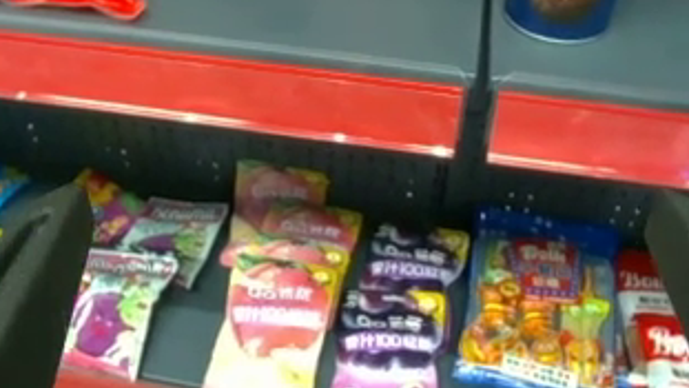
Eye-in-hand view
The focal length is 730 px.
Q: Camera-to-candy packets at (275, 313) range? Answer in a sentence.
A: The candy packets at (275, 313) sit about 29.4 inches away.
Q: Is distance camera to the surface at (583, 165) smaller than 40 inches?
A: yes
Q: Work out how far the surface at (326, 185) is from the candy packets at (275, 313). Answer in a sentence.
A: It comes to 7.8 inches.
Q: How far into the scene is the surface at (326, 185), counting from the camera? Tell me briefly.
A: Approximately 34.8 inches.
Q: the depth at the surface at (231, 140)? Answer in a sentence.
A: I'd say 34.7 inches.
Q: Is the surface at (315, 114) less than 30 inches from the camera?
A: yes
